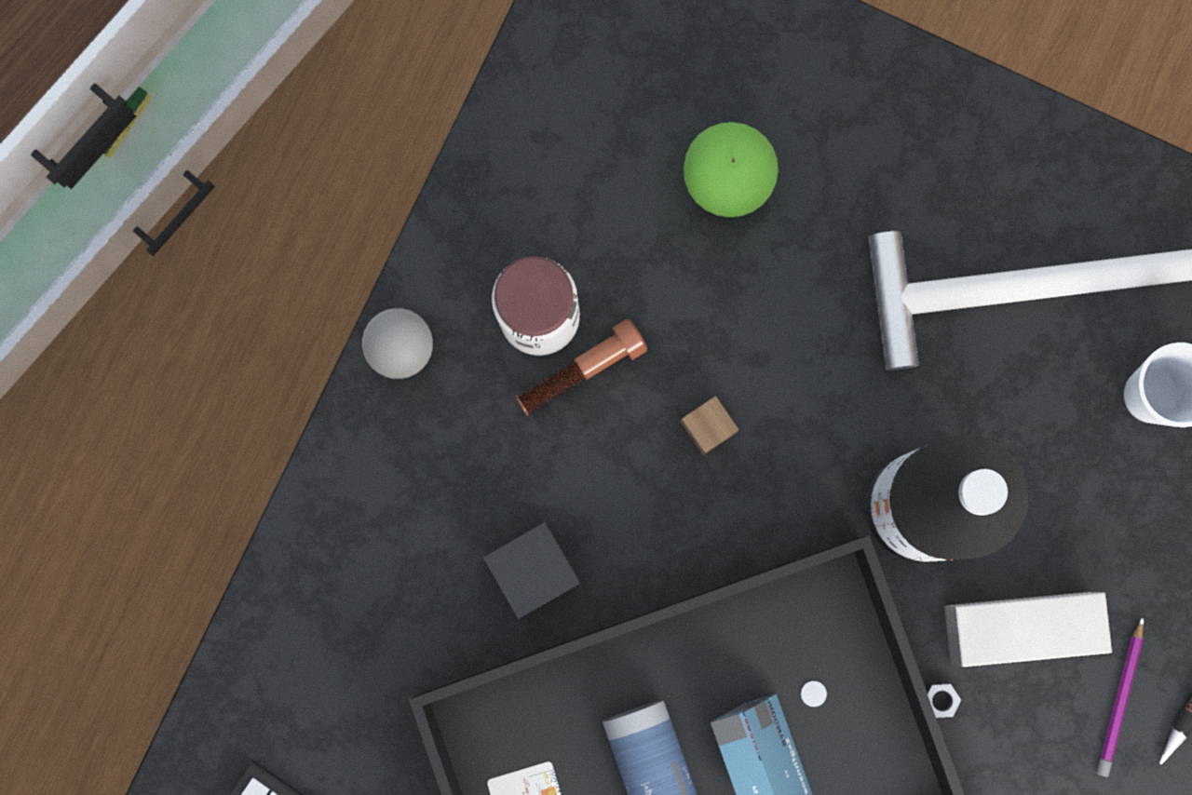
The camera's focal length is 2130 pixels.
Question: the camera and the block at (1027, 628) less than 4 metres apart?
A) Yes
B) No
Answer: A) Yes

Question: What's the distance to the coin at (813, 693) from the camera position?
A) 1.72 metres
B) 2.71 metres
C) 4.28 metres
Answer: A) 1.72 metres

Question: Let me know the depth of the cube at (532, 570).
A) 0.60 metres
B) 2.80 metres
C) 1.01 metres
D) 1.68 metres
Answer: D) 1.68 metres

